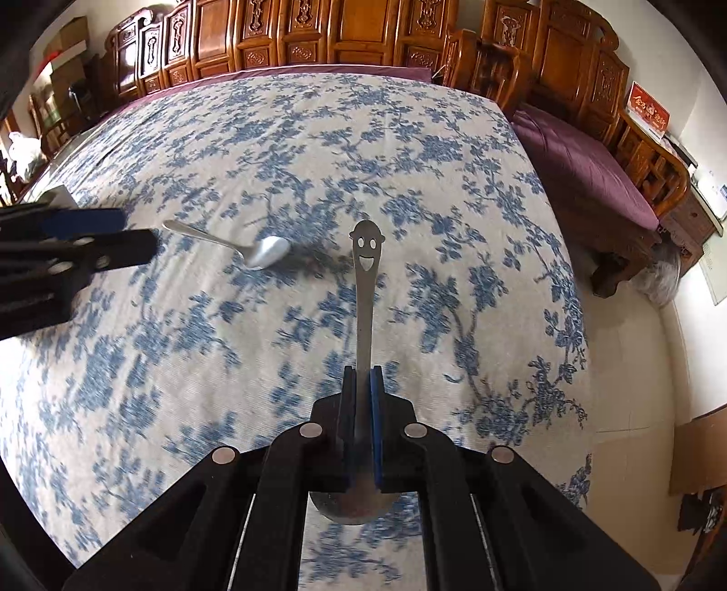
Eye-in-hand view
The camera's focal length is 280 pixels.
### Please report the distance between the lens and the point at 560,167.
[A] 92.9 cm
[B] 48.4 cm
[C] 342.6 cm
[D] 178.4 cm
B

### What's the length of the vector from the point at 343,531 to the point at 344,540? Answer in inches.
0.2 in.

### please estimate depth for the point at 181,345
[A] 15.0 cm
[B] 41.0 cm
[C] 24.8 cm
A

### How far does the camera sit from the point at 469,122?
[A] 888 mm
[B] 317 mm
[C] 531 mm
B

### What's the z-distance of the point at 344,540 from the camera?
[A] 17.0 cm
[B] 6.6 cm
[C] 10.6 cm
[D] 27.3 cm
C

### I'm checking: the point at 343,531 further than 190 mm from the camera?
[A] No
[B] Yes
A

